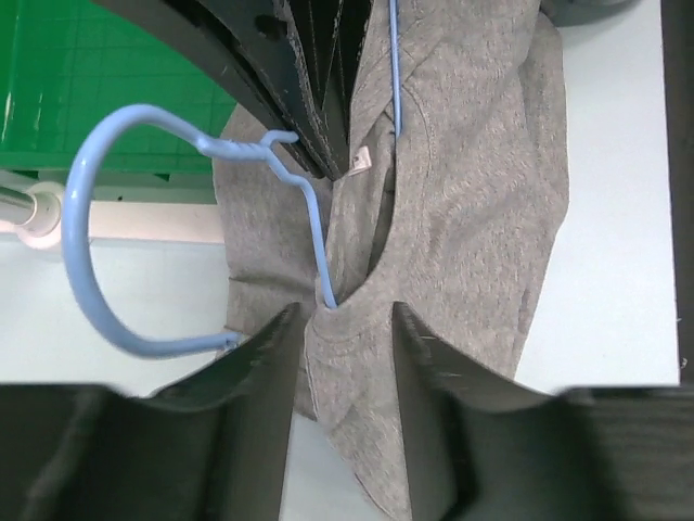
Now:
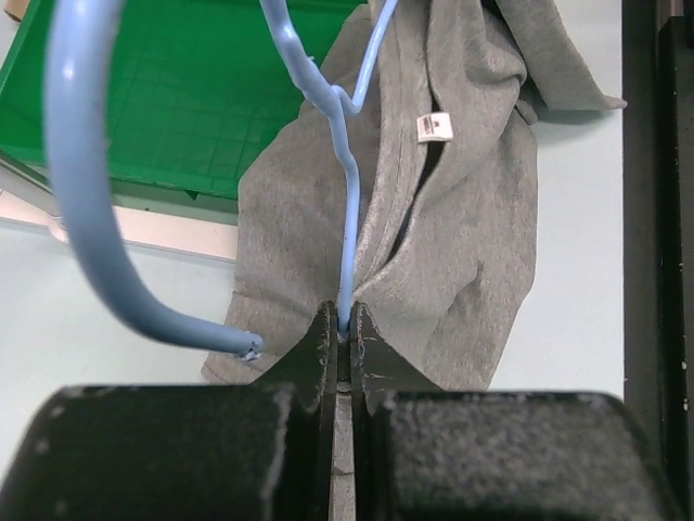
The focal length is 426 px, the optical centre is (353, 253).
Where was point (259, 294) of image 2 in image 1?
[258, 276]
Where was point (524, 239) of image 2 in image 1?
[553, 162]
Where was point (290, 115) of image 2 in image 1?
hidden
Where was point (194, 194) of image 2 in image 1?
[166, 176]
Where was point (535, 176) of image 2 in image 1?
[558, 83]
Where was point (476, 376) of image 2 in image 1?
[515, 331]
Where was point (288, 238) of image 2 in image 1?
[277, 209]
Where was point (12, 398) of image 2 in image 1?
hidden
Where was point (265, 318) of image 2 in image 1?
[269, 302]
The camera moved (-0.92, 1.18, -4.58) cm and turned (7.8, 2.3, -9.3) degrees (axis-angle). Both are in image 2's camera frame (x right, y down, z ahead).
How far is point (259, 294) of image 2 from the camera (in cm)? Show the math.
In image 1: (258, 276)
Lens distortion: small
With the camera's turn undone = (258, 276) rotated by (-7.8, -2.3, 9.3) degrees = (231, 318)
Disparity in x = 231 - 259 = -28 px
Pixels from centre = 231 - 353 = -122 px
Depth = (focal length * move right - pixels from centre * move ahead) / disparity = (426 * (-0.92) - (-122) * (-4.58)) / (-28) = (-391.92 - 558.76) / (-28) = -950.68 / (-28) = 34.0 cm
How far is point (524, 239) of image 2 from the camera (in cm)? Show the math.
In image 1: (553, 162)
Lens distortion: small
With the camera's turn undone = (553, 162) rotated by (-7.8, -2.3, 9.3) degrees = (537, 253)
Disparity in y = 253 - 239 = 14 px
Pixels from centre = 253 - 253 = 0 px
Depth = (focal length * move down - pixels from centre * move ahead) / disparity = (426 * 1.18 - 0 * (-4.58)) / 14 = (502.68 - 0) / 14 = 502.68 / 14 = 35.9 cm
